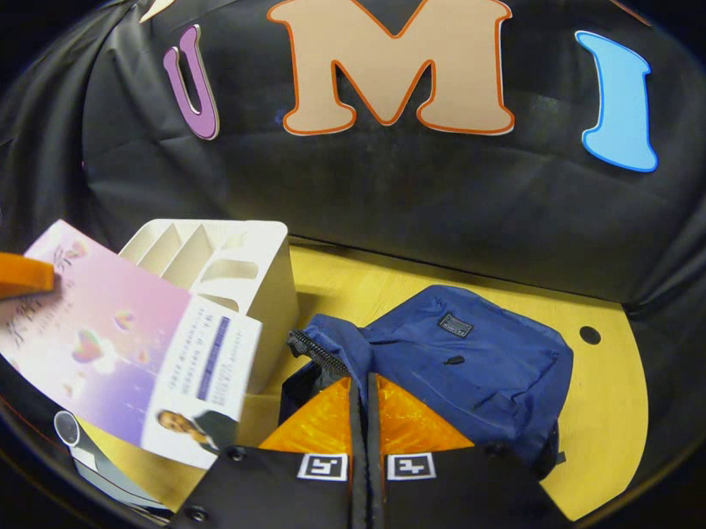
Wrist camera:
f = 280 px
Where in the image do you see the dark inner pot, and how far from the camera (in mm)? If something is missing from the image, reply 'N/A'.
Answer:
N/A
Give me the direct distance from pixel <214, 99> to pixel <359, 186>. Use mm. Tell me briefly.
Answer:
Roughly 360 mm in a straight line.
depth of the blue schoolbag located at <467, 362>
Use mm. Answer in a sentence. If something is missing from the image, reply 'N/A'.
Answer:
The camera is 337 mm from the blue schoolbag located at <467, 362>.
